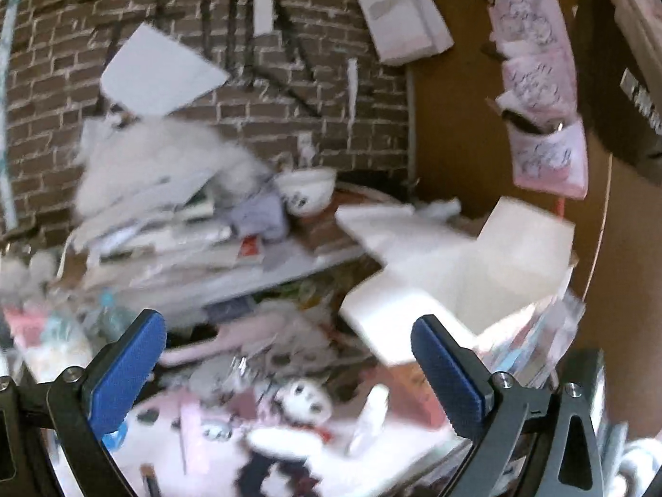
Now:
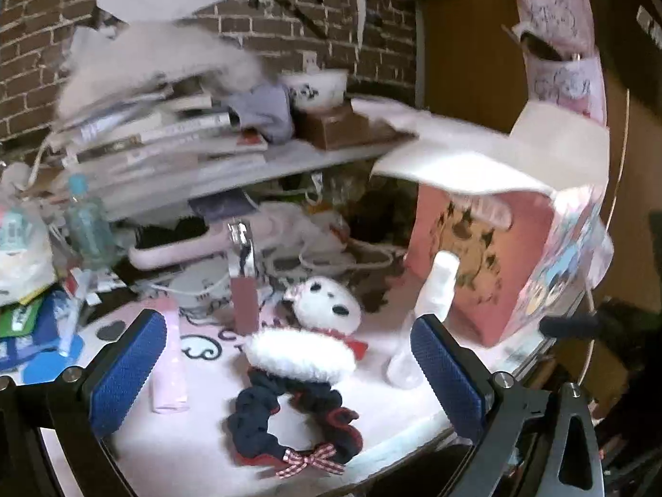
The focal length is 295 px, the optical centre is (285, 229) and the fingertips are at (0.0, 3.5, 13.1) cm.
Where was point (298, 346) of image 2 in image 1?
[280, 439]
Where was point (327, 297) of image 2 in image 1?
[307, 398]
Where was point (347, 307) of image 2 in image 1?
[321, 404]
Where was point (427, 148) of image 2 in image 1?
[386, 286]
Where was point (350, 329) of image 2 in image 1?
[323, 420]
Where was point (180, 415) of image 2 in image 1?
[205, 478]
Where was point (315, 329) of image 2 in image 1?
[295, 424]
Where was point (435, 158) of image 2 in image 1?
[387, 302]
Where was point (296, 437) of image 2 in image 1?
[279, 493]
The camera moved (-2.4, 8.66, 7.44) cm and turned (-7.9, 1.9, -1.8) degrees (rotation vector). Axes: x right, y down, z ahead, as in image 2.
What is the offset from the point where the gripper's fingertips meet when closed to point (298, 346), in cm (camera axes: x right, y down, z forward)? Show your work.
Match in image 1: (280, 439)
Lens distortion: too large to triangulate
Estimated depth ~ 15.8 cm
Right of the camera ~ 0.8 cm
Down from the camera ~ 6.6 cm
Offset = (right, down, depth) - fingertips = (0.8, 6.6, 15.8) - (0.0, 3.5, 13.1) = (0.8, 3.1, 2.7) cm
Between the fingers? no
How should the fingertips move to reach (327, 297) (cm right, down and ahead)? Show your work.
Match in image 1: (307, 398)
Lens distortion: too large to triangulate
Estimated depth ~ 22.2 cm
Right of the camera ~ 3.3 cm
Down from the camera ~ 5.2 cm
Offset = (right, down, depth) - fingertips = (3.3, 5.2, 22.2) - (0.0, 3.5, 13.1) = (3.3, 1.7, 9.1) cm
Between the fingers? no
